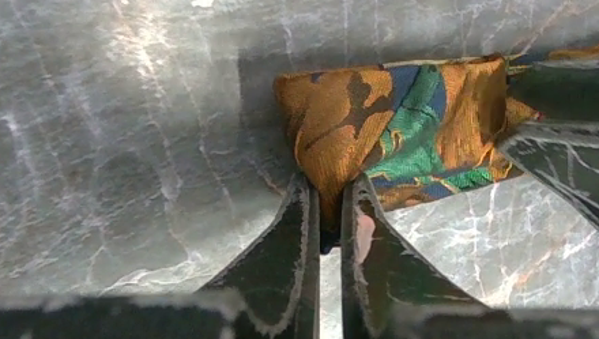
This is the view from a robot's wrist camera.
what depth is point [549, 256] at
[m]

0.24 m

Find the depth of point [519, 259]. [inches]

9 in

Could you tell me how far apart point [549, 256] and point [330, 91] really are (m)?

0.16 m

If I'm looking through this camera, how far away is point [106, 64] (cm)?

12 cm

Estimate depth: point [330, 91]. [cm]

12 cm

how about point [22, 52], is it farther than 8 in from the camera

nope

